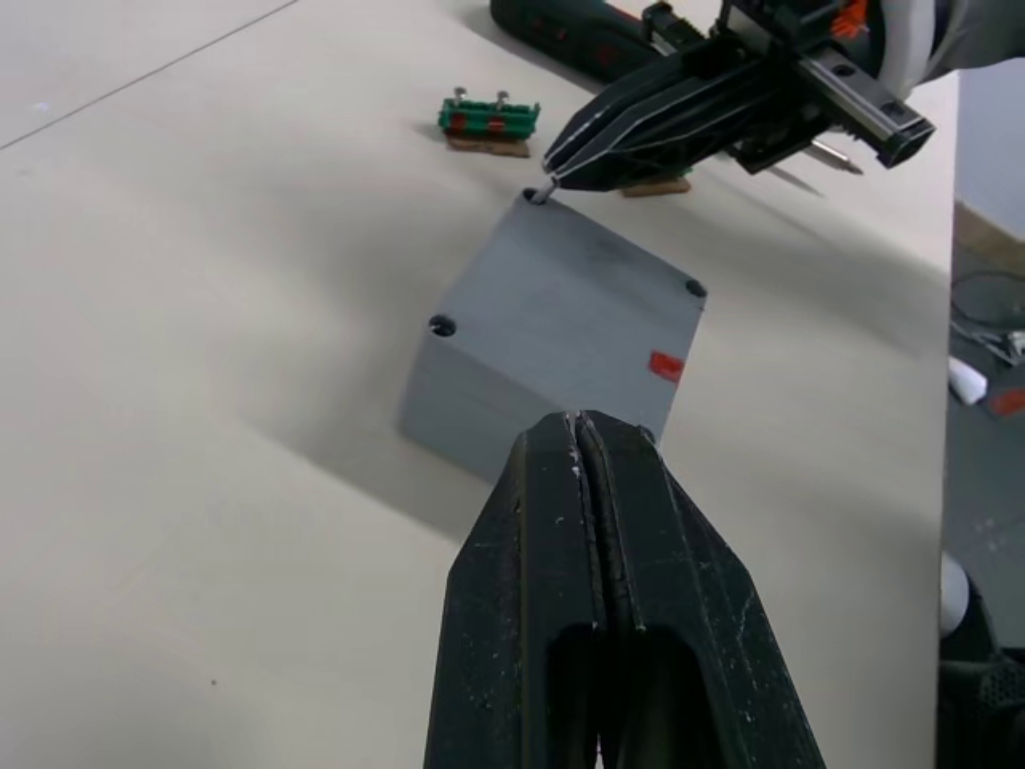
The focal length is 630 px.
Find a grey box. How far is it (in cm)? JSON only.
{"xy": [564, 319], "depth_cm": 18.8}
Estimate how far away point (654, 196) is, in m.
0.328
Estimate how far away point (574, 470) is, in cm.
7.2
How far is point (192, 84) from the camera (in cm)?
26.4
